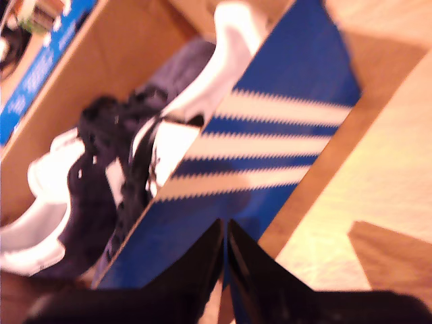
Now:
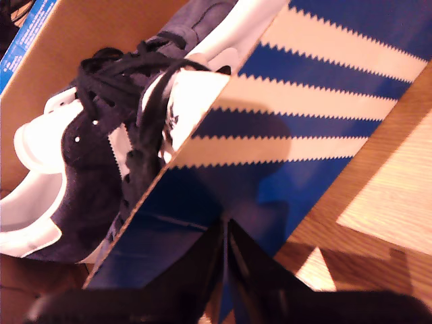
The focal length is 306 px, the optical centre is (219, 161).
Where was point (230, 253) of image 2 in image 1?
on the gripper
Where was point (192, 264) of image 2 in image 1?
on the gripper
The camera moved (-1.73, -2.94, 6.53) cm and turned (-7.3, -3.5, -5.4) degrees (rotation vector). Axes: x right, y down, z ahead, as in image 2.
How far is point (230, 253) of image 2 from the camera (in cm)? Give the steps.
Match in image 1: it moves with the camera, so can't triangulate
Depth ≈ 11.1 cm
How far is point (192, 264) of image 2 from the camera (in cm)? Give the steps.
Match in image 1: it moves with the camera, so can't triangulate
Depth ≈ 9.1 cm
